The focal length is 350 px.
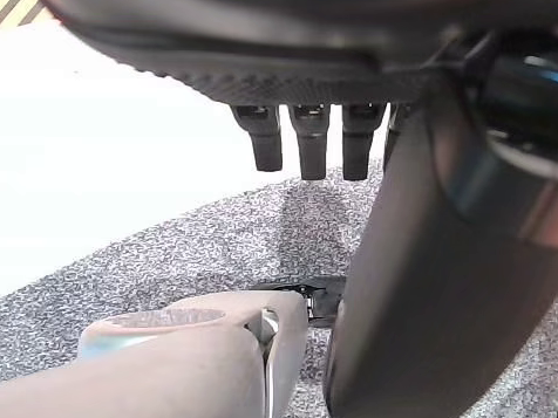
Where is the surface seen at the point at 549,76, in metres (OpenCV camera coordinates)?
(0.037, -0.018, 0.044)

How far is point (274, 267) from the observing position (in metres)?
0.488

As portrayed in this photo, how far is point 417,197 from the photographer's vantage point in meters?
0.053

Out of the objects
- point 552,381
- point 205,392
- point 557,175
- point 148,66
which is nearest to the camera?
point 557,175

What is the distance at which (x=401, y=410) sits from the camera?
0.075 meters

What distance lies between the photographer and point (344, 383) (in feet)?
0.263

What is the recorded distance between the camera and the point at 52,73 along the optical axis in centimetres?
57.0

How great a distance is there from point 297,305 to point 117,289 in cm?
30.3

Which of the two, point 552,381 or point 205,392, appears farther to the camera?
point 552,381

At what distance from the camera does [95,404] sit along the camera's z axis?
0.089m

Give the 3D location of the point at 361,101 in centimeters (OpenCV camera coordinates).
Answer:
(1.8, -2.4, 7.6)

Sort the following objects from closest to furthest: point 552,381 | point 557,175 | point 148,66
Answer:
point 557,175 → point 148,66 → point 552,381

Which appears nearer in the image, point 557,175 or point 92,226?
point 557,175

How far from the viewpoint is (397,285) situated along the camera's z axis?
0.194ft

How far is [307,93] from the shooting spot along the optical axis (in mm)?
75

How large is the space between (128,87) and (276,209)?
0.291 m

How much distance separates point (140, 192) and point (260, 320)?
1.231ft

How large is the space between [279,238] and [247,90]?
0.426 m

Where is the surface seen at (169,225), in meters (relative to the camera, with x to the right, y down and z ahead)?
(-0.145, 0.022, 0.503)

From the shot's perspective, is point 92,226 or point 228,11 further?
point 92,226

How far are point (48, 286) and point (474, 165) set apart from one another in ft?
1.810

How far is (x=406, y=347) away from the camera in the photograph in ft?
0.210
